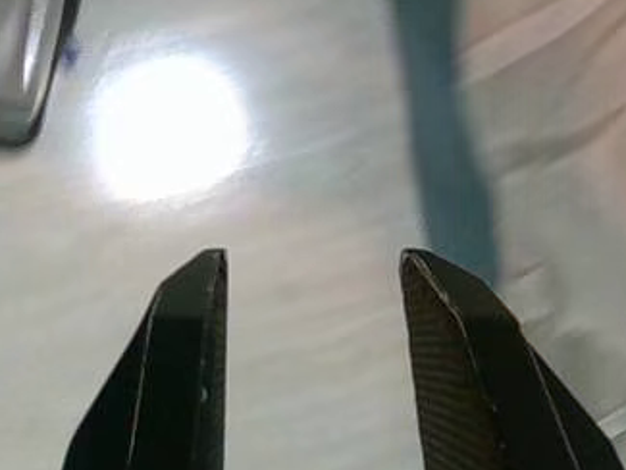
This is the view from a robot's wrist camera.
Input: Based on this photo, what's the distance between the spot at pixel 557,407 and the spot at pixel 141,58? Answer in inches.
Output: 21.7 in.
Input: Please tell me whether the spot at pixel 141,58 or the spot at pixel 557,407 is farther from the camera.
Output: The spot at pixel 141,58.
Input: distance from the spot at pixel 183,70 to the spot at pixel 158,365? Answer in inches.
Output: 21.3 in.
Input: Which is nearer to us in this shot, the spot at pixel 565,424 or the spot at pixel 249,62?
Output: The spot at pixel 565,424.
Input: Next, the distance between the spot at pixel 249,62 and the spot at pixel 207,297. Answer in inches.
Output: 20.9 in.
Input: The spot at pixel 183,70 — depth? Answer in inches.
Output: 23.4 in.
